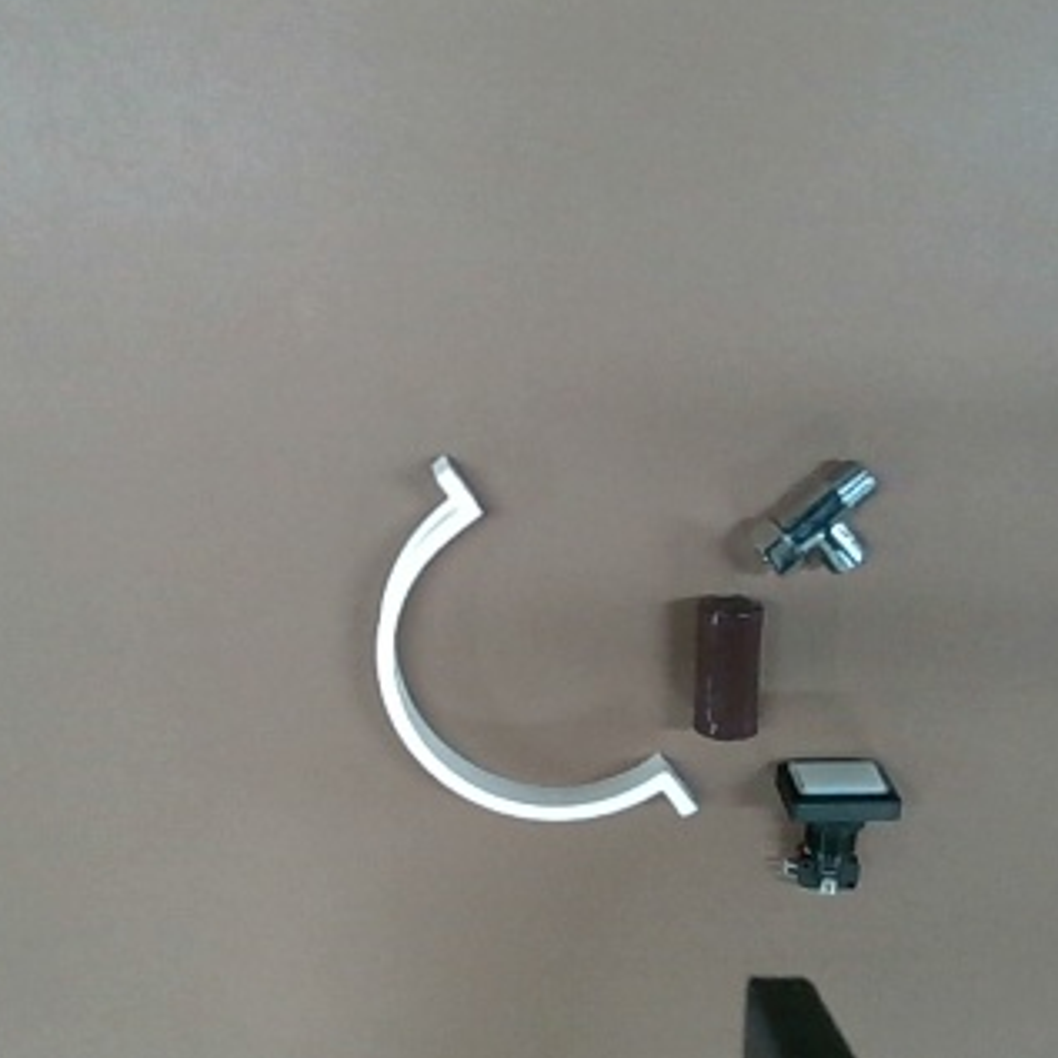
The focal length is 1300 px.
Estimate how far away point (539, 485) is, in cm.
58.3
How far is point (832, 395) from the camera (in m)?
0.57
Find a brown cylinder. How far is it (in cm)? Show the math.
Position in the image: (725, 622)
Opposite edges: (724, 739), (731, 596)
Apparent span = sqrt((731 - 724)**2 + (739 - 596)**2) = 143 px
Real span ~ 6.5 cm
Depth = focal length * real span / apparent span = 1300 * 6.5 / 143 = 59.1 cm
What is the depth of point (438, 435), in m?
0.58
